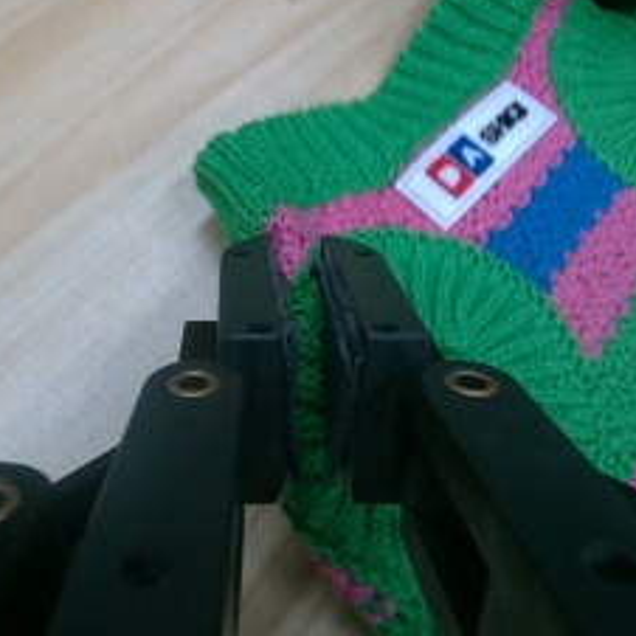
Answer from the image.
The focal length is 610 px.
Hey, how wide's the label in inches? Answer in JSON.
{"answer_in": 0.6}
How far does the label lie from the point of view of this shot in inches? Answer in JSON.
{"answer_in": 4.7}
